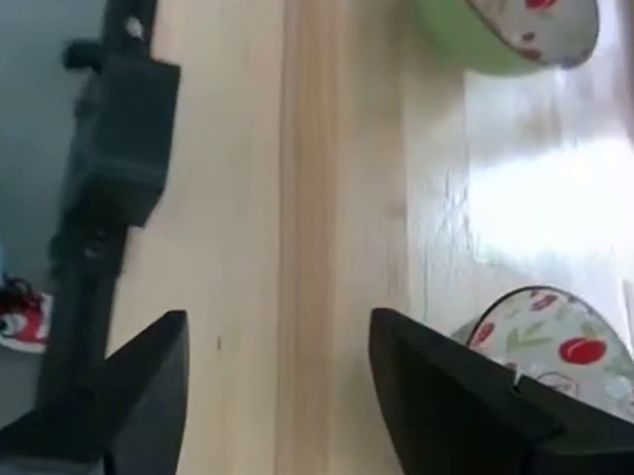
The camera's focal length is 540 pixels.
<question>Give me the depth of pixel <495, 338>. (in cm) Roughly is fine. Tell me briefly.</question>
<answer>The camera is separated from pixel <495, 338> by 25 cm.</answer>
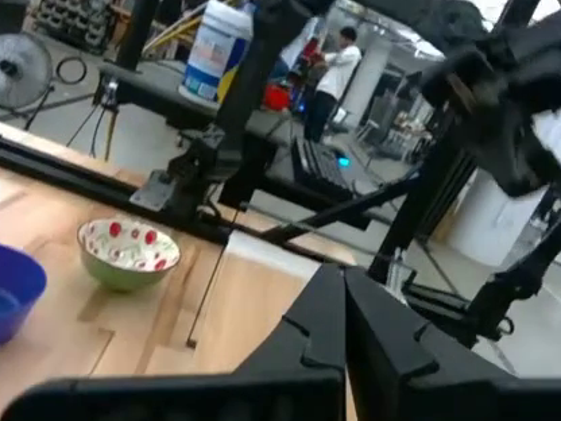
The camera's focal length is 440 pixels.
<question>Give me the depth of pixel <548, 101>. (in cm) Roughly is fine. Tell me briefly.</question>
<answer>The camera is separated from pixel <548, 101> by 41 cm.</answer>
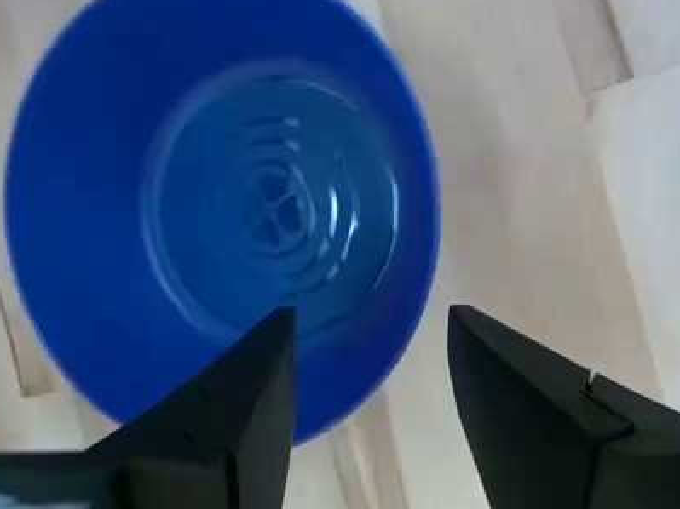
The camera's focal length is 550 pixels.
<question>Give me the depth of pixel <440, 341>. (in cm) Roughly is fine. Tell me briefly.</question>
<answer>The camera is separated from pixel <440, 341> by 16 cm.</answer>
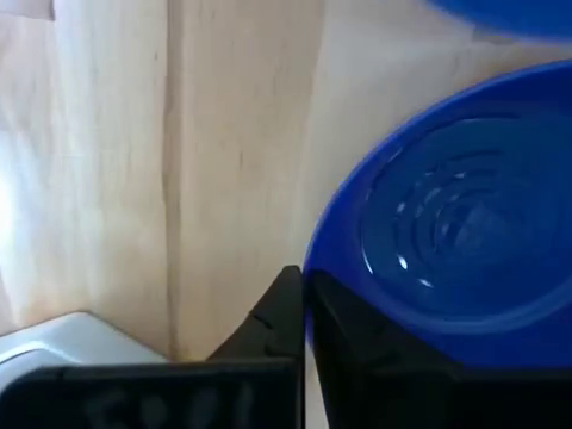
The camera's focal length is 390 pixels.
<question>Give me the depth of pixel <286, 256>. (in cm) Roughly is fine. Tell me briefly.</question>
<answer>The camera is separated from pixel <286, 256> by 16 cm.</answer>
